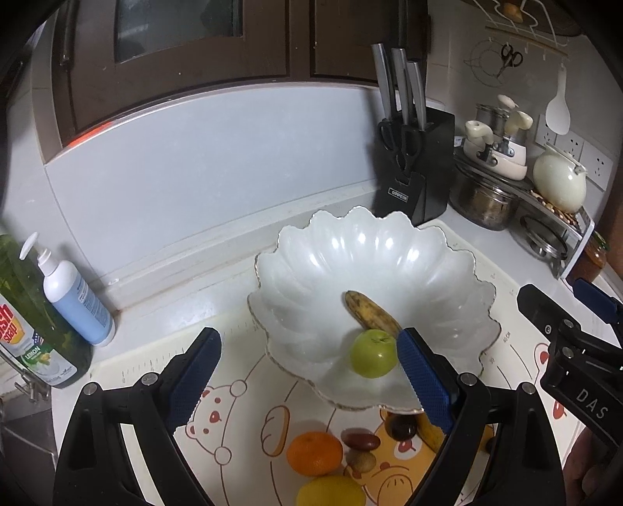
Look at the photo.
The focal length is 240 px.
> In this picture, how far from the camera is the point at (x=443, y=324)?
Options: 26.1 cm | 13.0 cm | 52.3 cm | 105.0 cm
26.1 cm
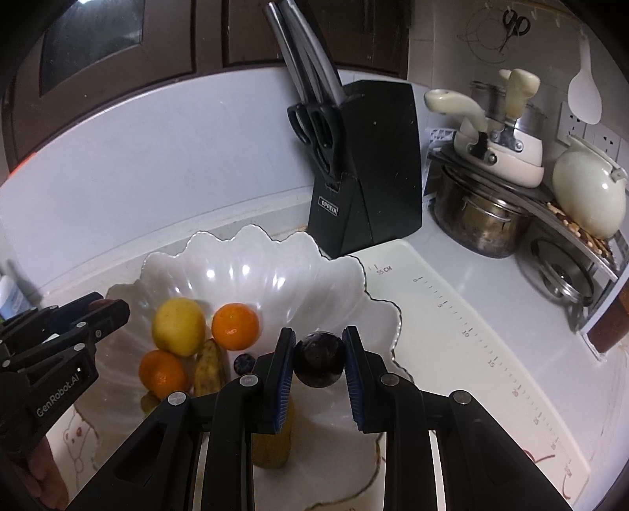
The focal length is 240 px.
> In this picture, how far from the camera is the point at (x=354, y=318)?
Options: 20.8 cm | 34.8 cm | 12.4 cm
20.8 cm
